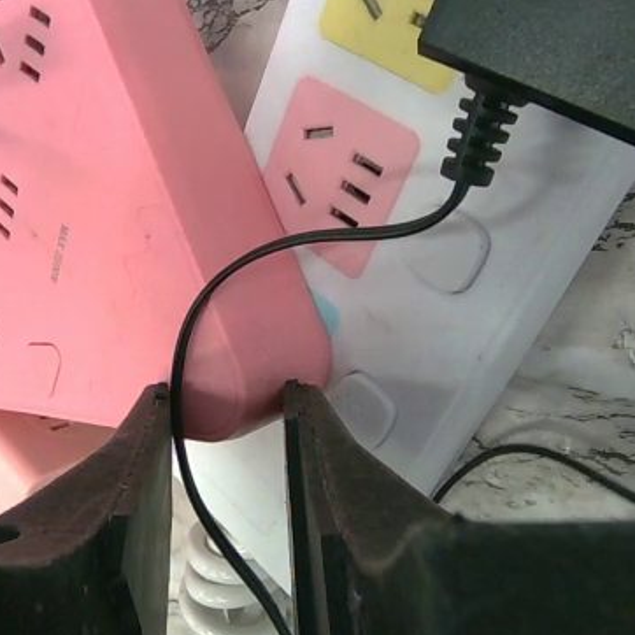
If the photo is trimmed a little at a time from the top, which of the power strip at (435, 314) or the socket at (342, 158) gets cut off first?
The socket.

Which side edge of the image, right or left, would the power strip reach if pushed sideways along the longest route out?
Left.

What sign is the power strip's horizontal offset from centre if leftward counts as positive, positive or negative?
Negative.

